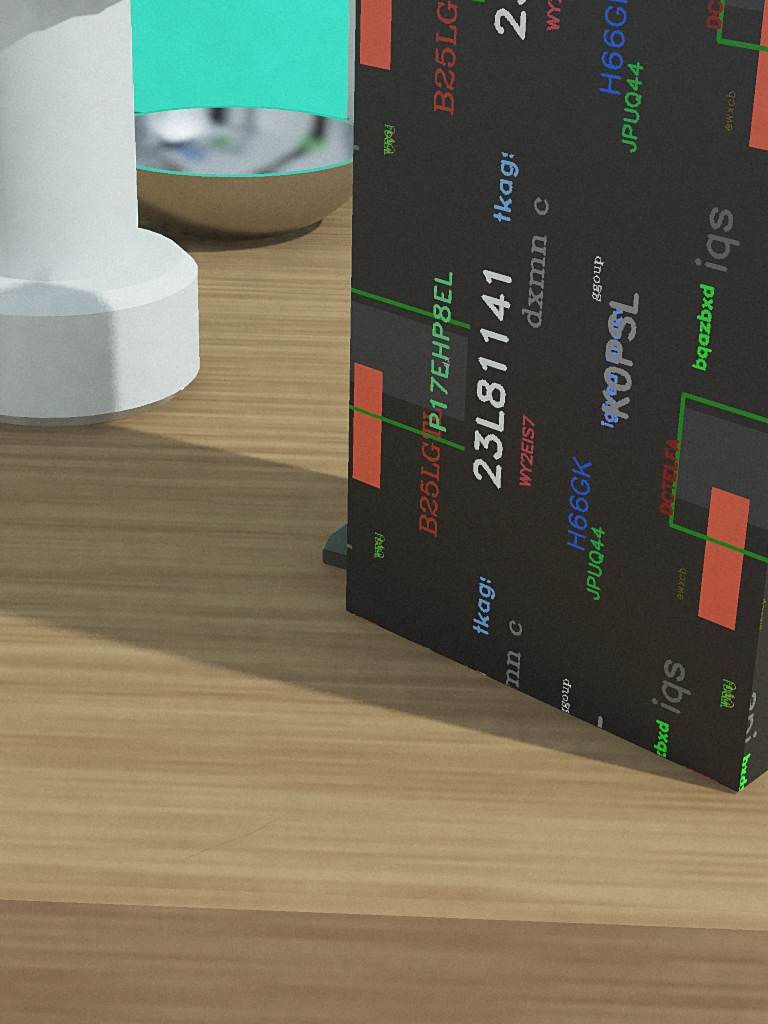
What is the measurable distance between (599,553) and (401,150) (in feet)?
0.266

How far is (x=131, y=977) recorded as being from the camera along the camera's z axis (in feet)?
0.992

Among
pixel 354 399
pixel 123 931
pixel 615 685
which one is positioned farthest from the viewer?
pixel 354 399

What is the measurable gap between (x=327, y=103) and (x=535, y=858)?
839mm

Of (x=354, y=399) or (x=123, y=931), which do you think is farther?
(x=354, y=399)

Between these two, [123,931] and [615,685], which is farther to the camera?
[615,685]

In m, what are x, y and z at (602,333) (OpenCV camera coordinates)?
(0.037, -0.031, 0.315)

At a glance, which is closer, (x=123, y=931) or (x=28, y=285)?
(x=123, y=931)

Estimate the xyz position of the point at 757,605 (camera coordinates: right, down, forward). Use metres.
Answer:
(0.063, 0.016, 0.310)

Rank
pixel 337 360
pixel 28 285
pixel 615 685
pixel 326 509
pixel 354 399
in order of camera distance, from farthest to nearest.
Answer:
pixel 337 360 → pixel 28 285 → pixel 326 509 → pixel 354 399 → pixel 615 685

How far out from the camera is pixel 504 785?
326 millimetres

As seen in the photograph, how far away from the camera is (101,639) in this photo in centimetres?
37.1

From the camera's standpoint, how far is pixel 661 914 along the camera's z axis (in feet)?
0.968

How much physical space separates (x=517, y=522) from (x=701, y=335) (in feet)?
0.190

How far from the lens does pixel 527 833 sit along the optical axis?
313 mm

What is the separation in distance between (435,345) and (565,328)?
31 millimetres

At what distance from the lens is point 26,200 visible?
0.457 m

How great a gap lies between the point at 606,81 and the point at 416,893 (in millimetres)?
135

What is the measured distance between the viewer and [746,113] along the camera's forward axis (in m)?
0.283

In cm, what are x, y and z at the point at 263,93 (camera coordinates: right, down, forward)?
(-7.1, -24.7, 108.8)

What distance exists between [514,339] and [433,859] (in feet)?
0.304

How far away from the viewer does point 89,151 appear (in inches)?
17.94

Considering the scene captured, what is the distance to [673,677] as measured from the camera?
12.88 inches
